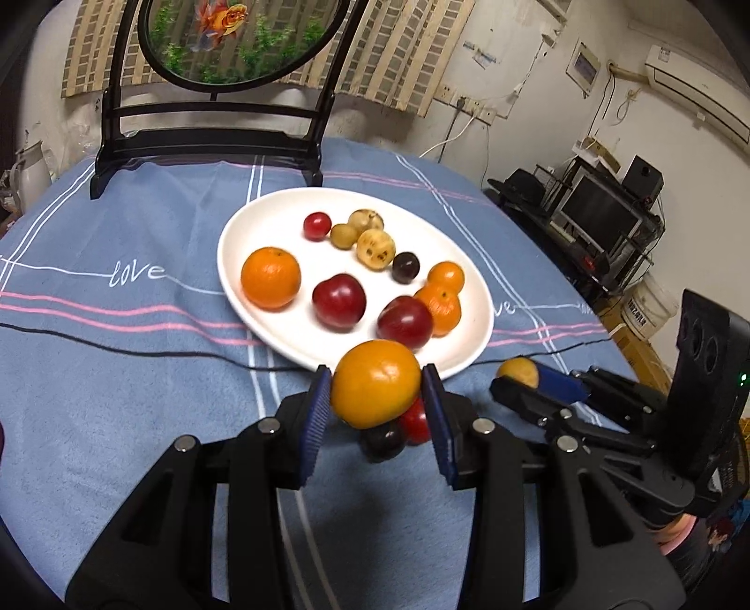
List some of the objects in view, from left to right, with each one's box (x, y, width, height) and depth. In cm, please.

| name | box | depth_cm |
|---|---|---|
| white plate | [217, 188, 277, 191] | 27.4 |
| small red fruit | [303, 212, 29, 29] | 27.5 |
| small red fruit | [312, 274, 55, 56] | 19.2 |
| black round fruit | [359, 420, 47, 43] | 14.7 |
| black round fruit | [391, 252, 29, 32] | 27.2 |
| small red fruit | [399, 396, 32, 49] | 16.1 |
| computer monitor | [560, 176, 80, 78] | 109.6 |

